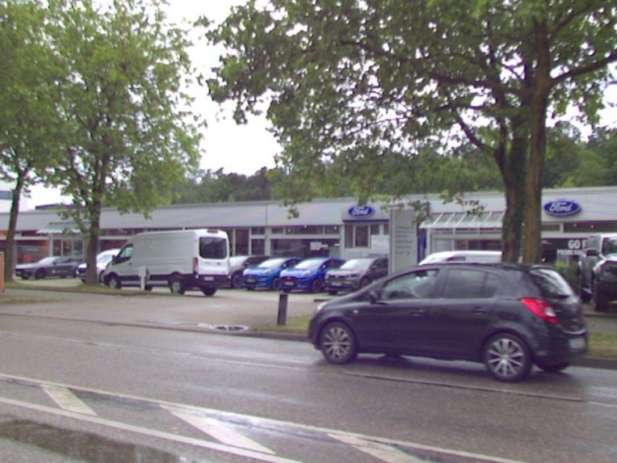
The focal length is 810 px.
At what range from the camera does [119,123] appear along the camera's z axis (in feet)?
95.6

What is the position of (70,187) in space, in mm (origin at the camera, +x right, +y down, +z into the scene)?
(-9738, -1752, 32536)

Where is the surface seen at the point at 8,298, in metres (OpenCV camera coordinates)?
(-9.83, 2.14, 25.91)

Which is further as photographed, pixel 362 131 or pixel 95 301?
pixel 95 301

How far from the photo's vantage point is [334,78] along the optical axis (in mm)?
19397

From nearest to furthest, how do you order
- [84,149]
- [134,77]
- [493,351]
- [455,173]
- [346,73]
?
[493,351], [346,73], [455,173], [134,77], [84,149]

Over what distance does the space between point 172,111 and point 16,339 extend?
18.7m

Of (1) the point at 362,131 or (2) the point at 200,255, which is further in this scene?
(2) the point at 200,255

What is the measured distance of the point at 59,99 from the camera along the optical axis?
1073 inches

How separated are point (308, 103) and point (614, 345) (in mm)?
10904

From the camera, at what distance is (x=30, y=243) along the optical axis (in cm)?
6579

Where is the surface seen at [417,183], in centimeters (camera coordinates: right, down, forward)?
(238, -102, 1771)

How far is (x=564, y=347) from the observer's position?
948 cm

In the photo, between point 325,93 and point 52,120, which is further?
point 52,120

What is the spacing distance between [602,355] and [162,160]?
2421 centimetres

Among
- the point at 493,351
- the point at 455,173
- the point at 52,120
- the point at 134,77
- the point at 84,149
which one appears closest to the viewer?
the point at 493,351

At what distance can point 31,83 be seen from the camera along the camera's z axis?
25959 mm

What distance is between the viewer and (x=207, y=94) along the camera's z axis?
14212 millimetres

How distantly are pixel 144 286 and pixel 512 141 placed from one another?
55.4ft

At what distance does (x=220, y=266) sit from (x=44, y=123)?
9464 mm

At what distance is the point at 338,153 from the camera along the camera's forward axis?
20585mm

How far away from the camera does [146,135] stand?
99.4 ft

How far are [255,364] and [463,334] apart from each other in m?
2.87
